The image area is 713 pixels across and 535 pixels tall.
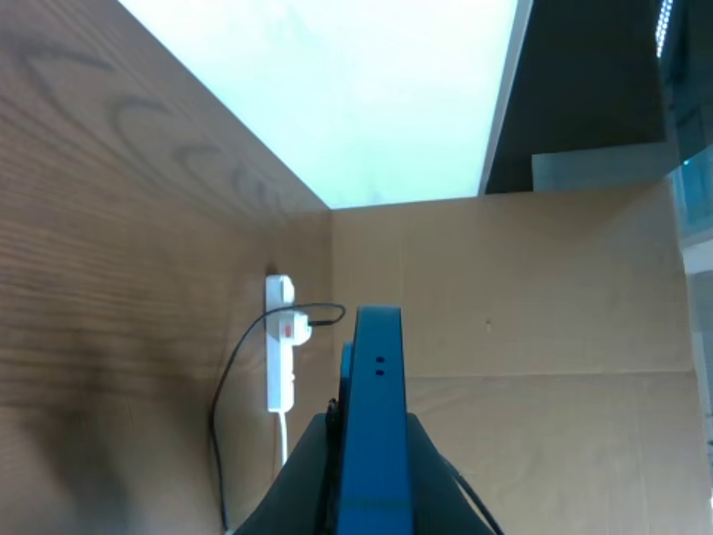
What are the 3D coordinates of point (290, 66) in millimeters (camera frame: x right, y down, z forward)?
(-75, -230, 551)

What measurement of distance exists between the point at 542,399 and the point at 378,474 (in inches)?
41.34

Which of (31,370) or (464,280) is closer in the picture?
(31,370)

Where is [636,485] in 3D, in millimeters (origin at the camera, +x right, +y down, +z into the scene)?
(561, 436, 943)

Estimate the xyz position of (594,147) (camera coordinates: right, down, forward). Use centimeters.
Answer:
(52.9, -26.5, 105.1)

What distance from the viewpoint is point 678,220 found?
3.248 feet

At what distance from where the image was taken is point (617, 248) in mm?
1013

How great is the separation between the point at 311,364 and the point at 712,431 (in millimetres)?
2999

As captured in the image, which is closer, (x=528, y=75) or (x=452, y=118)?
(x=452, y=118)

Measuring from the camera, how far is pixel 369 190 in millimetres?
1061

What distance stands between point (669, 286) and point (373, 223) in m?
0.651

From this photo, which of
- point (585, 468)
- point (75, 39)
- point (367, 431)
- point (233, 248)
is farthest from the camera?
point (585, 468)

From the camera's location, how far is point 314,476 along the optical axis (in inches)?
2.68

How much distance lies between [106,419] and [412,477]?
0.390 meters

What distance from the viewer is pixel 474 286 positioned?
1.079m

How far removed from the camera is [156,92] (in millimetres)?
483

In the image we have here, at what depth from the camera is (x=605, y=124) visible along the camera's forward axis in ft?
3.420

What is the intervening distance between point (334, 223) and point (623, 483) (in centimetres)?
83.6

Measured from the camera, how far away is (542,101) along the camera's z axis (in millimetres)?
1065

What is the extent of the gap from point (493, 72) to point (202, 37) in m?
0.337

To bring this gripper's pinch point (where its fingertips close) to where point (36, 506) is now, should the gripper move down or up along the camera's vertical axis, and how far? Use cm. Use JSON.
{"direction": "down", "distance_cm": 12.3}

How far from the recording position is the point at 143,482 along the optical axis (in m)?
0.428

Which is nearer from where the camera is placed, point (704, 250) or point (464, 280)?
point (464, 280)

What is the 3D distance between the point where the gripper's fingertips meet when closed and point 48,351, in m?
0.322

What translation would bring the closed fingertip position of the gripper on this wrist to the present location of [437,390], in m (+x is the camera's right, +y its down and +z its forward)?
(0.178, 0.237, 0.966)

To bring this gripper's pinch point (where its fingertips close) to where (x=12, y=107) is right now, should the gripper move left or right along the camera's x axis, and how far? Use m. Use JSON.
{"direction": "left", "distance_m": 0.226}

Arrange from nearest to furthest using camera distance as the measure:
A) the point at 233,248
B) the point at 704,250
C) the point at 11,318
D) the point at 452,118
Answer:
1. the point at 11,318
2. the point at 233,248
3. the point at 452,118
4. the point at 704,250
